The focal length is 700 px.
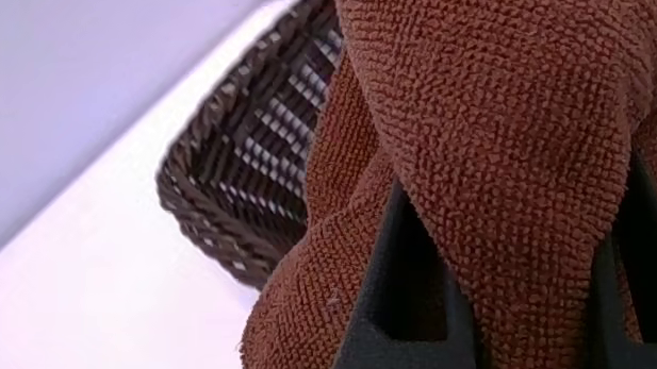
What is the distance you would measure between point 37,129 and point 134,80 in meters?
0.082

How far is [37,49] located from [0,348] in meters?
0.215

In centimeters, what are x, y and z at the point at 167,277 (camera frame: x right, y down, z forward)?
(-9.7, 5.7, 45.7)

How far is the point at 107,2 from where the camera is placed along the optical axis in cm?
56.2

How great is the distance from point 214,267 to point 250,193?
9.9cm

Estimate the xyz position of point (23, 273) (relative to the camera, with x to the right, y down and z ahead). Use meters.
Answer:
(-0.207, 0.061, 0.524)

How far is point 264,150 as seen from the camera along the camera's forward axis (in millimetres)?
373

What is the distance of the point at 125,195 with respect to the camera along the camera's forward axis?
1.763 feet

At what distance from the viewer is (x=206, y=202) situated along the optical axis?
323mm

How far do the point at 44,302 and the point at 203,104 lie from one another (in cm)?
20.4

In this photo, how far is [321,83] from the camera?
1.253 feet

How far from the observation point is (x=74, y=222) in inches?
21.31

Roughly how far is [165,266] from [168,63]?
0.721ft

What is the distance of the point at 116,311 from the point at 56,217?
0.439 ft

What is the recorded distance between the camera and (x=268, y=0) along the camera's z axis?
2.090 ft

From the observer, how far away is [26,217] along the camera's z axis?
592mm

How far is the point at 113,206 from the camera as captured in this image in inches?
20.98

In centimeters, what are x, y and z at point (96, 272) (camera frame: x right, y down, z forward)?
(-14.9, 5.8, 49.0)
